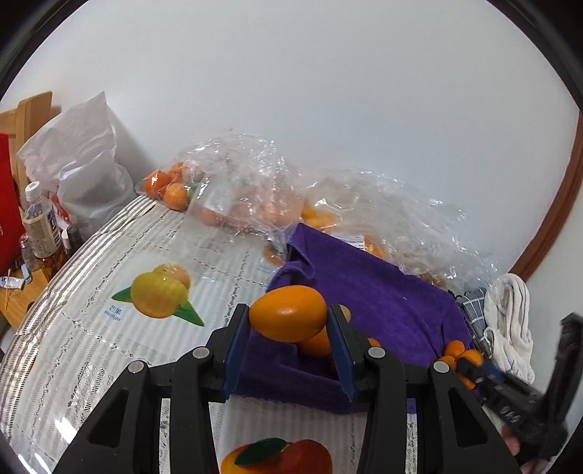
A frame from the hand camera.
Q: I want to know how far the purple towel seen at column 383, row 295 is from the camera. Measure in m.
A: 0.306 m
Q: Is the point at column 202, row 332 more in the foreground than the smooth oval orange fruit seen at column 287, row 318? Reply YES or NO.
A: NO
Q: How far from the camera would you say the point at column 166, row 95 is (m)?
A: 0.288 m
Q: Which object lies further away from the lens, the point at column 445, row 340 or the point at column 342, row 404?
A: the point at column 445, row 340
Q: From where this photo was taken, how far away is the point at column 289, row 120 (m)?
A: 0.319 m
Q: Tell me how far into the scene the point at column 431, row 351 sits, measured from the camera. Measure in m.
A: 0.247 m
Q: What's the depth of the point at column 282, row 289 in this frame (m)?
A: 0.116 m
Q: how far between the smooth oval orange fruit seen at column 287, row 318 and the purple towel seen at column 383, row 295
Measure in m.
A: 0.247 m
